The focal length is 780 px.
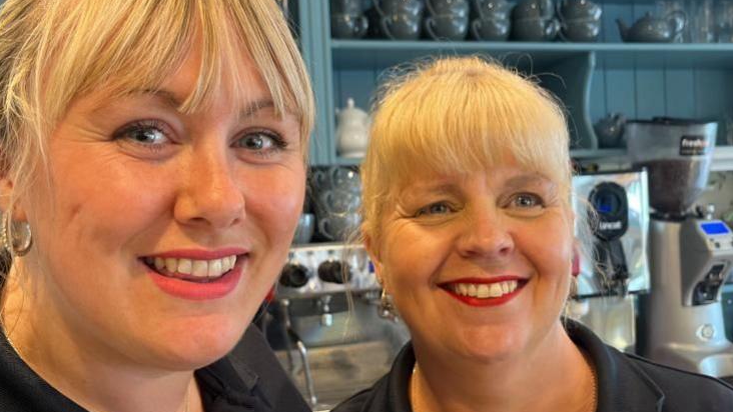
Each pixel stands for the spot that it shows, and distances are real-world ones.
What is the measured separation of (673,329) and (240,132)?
2.06 m

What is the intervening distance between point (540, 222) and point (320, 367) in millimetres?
1313

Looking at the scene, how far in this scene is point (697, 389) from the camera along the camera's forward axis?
1.13 m

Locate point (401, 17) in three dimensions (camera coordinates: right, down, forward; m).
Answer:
(0.11, -0.60, 2.46)

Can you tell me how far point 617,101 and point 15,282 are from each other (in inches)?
110

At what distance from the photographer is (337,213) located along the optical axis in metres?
2.28

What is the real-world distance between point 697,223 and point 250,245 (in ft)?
6.63

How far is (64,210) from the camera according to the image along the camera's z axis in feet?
2.17

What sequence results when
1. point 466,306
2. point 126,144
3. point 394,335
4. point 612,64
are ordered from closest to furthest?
point 126,144, point 466,306, point 394,335, point 612,64

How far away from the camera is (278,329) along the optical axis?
224 centimetres

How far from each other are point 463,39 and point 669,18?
79 centimetres

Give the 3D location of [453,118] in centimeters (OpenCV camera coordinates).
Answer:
(12, -13, 111)

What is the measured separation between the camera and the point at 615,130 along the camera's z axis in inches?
111

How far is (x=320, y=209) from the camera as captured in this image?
7.49 ft

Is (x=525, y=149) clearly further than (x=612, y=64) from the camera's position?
No

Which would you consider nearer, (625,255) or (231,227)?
(231,227)

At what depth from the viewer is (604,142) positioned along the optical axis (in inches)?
112

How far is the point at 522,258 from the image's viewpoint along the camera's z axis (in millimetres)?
1105

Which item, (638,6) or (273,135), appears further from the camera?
(638,6)

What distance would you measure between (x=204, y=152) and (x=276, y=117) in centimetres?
9

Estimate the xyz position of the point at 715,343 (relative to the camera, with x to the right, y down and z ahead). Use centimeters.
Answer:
(106, 42, 238)

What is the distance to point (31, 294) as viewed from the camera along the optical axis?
2.51 ft

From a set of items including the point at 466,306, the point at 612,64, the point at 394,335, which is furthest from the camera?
the point at 612,64
